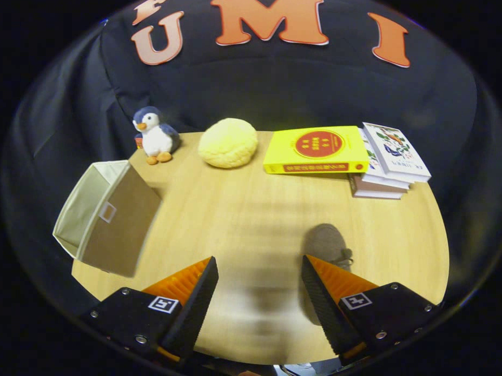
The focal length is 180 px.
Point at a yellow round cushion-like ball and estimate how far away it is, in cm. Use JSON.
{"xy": [228, 142], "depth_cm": 41.9}
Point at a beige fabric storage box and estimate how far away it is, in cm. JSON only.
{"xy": [109, 218], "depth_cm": 25.0}
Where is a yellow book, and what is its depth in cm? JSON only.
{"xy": [316, 150], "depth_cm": 41.7}
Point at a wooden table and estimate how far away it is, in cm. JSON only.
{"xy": [243, 214], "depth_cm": 39.6}
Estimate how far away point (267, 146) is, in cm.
53.8
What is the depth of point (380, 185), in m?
0.367
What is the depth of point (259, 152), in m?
0.523
